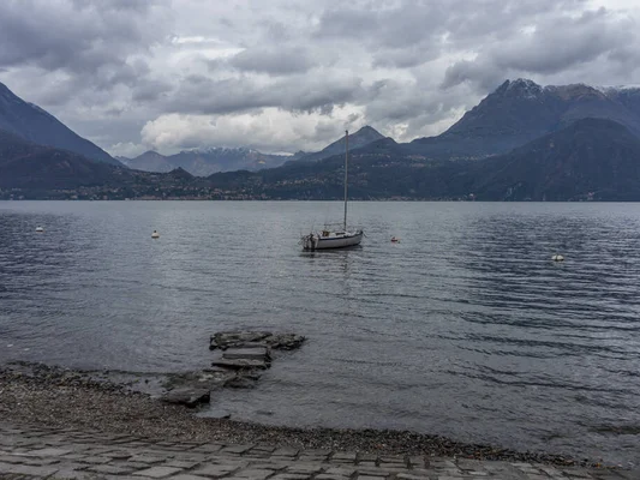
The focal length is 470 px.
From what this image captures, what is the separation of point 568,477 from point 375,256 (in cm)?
5587

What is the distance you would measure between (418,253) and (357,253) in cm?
920

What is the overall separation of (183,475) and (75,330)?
24.2 meters

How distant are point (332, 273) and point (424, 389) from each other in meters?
32.7

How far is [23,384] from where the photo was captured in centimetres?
2068

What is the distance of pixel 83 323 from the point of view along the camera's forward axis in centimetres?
3157

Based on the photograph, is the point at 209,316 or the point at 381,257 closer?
the point at 209,316

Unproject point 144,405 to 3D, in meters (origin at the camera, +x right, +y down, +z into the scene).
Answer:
(-7.01, 6.61, 18.80)

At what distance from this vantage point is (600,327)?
30770 millimetres

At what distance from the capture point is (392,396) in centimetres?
2009

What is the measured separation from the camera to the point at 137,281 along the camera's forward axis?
1842 inches

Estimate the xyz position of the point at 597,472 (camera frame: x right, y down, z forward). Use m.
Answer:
(7.74, 6.49, 13.13)

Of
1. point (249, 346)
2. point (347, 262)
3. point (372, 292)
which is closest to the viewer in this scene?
point (249, 346)

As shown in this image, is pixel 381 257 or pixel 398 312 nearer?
pixel 398 312

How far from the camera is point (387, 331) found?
2975 cm

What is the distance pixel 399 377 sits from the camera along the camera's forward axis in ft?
72.7

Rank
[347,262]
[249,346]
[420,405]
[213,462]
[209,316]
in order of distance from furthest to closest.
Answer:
1. [347,262]
2. [209,316]
3. [249,346]
4. [420,405]
5. [213,462]

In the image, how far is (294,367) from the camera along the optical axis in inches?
921

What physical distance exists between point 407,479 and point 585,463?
24.7 feet

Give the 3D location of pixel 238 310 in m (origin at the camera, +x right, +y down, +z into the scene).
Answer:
(-6.15, 5.31, 35.43)

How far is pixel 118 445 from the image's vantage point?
12.6 meters

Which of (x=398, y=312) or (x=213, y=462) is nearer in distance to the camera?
(x=213, y=462)

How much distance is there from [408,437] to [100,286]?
36.4m
